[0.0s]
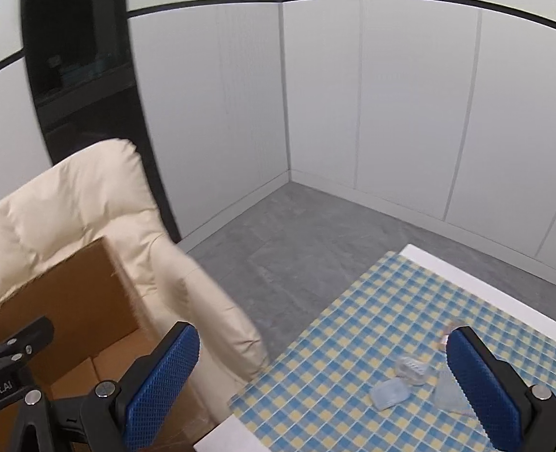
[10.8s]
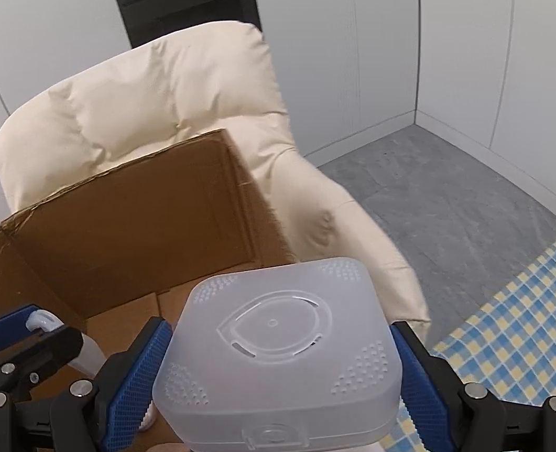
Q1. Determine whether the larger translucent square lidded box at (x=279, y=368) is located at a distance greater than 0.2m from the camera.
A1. No

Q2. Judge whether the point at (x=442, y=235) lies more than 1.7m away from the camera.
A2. No

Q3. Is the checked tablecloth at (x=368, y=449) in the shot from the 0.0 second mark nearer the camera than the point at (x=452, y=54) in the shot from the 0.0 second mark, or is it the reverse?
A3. The checked tablecloth at (x=368, y=449) in the shot from the 0.0 second mark

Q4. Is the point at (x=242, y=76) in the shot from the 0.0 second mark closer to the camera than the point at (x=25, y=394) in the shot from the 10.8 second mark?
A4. No

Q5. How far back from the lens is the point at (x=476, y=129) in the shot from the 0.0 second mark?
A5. Around 0.884m

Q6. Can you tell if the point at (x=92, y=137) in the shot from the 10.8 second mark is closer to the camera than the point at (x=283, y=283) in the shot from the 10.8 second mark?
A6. No

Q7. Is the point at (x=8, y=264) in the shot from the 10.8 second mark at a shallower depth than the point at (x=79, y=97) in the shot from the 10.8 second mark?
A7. Yes

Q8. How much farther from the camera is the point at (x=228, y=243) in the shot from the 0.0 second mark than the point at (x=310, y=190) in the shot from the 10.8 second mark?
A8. 0.951m

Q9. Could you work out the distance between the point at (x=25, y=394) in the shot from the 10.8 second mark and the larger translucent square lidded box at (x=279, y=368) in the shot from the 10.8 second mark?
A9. Around 0.108m

